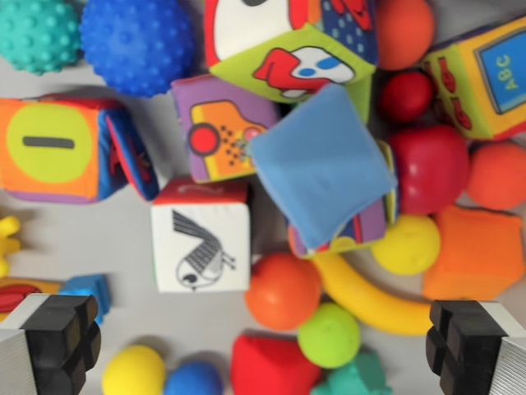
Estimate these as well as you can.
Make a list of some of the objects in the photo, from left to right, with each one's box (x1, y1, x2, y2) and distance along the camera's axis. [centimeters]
teal spiky ball: [0, 0, 80, 75]; 31.4 cm
yellow toy banana: [0, 216, 21, 278]; 38.0 cm
blue spiky ball: [81, 0, 195, 97]; 29.7 cm
yellow ball: [102, 346, 166, 395]; 40.6 cm
white bird print cube: [151, 179, 251, 293]; 33.7 cm
red block: [231, 336, 321, 395]; 41.4 cm
orange ball: [245, 253, 321, 331]; 36.8 cm
blue fabric cube: [250, 84, 397, 249]; 27.2 cm
lime green ball: [298, 303, 360, 369]; 39.1 cm
yellow toy banana: [312, 253, 432, 336]; 40.6 cm
yellow ball: [371, 215, 441, 276]; 36.7 cm
orange ball: [376, 0, 435, 70]; 31.9 cm
red toy apple: [390, 125, 469, 215]; 33.3 cm
orange fabric cube: [422, 207, 524, 300]; 38.2 cm
orange ball: [467, 142, 526, 210]; 35.5 cm

